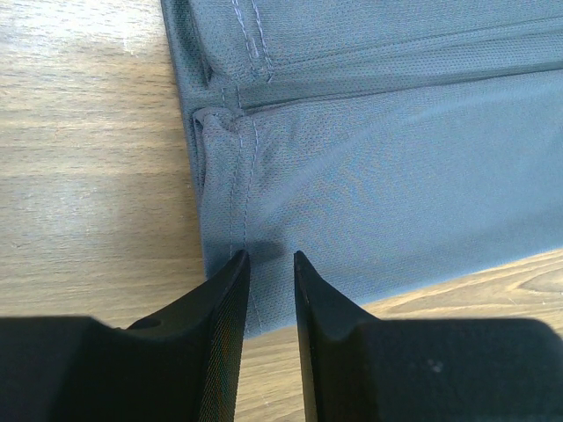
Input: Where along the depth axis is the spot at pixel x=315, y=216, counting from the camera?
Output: ~15.6 cm
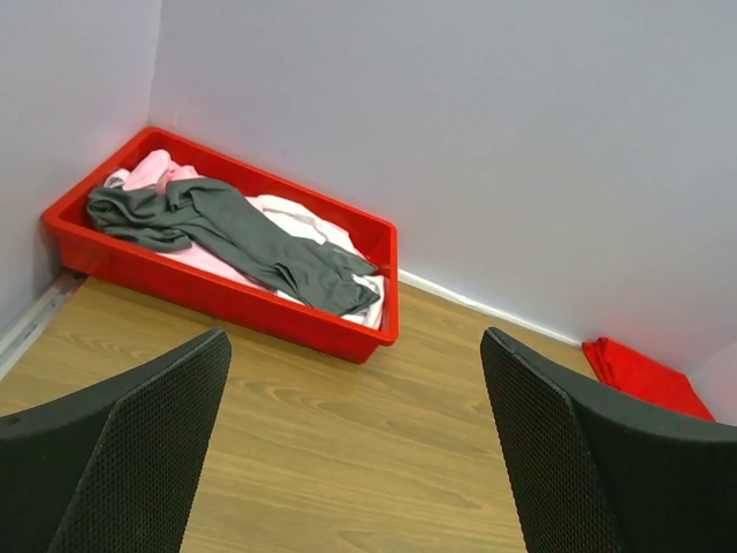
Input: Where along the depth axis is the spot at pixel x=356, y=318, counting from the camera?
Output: ~63.0 cm
